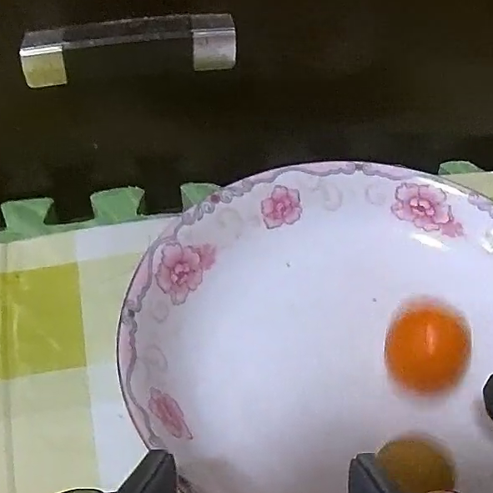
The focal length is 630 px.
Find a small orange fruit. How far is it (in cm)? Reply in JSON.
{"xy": [427, 349], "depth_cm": 23.2}
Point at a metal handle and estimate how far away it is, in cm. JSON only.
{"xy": [149, 43], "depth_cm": 23.3}
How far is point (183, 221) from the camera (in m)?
0.24
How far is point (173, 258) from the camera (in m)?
0.24
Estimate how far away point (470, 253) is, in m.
0.26
